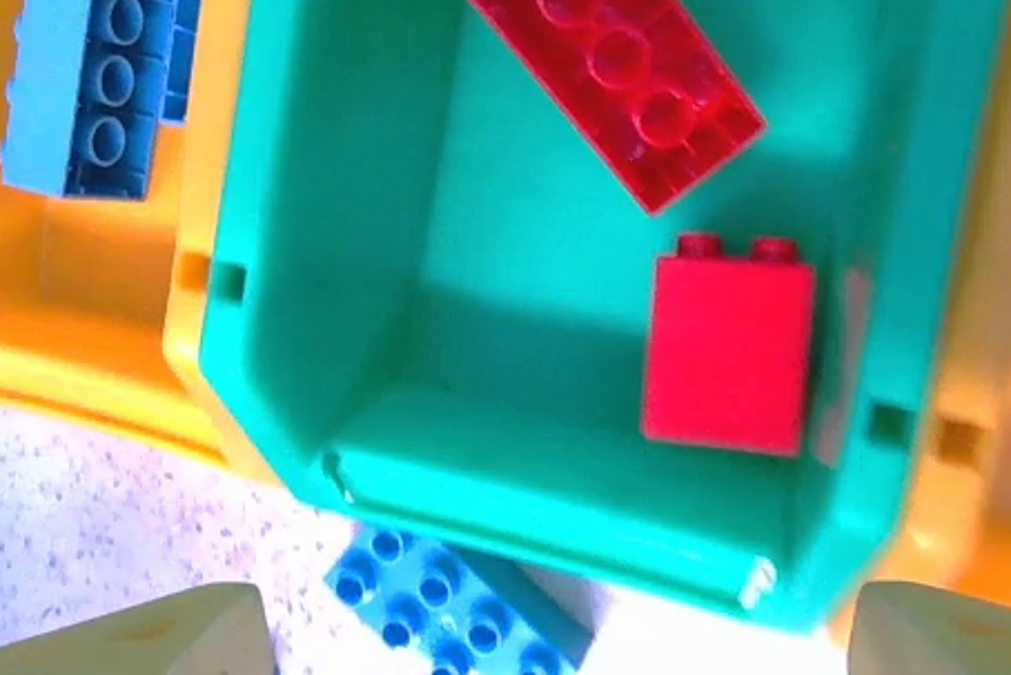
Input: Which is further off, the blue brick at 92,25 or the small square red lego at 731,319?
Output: The blue brick
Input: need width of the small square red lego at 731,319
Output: 0.031 m
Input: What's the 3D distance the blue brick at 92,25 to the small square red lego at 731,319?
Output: 0.173 m
